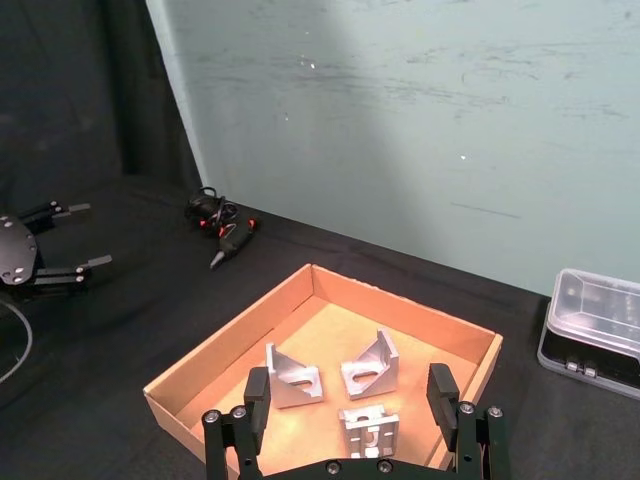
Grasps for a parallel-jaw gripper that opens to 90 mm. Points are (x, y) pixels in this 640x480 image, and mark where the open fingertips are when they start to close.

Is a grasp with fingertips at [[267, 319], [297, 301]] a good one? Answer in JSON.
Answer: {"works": false, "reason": "too_narrow"}

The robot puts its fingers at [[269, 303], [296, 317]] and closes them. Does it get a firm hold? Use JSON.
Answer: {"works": true}

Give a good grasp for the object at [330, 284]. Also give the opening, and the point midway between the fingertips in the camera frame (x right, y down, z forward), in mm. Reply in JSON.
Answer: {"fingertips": [[444, 404], [492, 427]], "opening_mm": 35, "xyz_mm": [109, 129, 288]}

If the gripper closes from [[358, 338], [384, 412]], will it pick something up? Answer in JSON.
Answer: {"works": true}

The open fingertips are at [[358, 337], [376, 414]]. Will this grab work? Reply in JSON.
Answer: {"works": true}

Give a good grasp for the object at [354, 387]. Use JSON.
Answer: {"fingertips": [[366, 343], [398, 399]]}

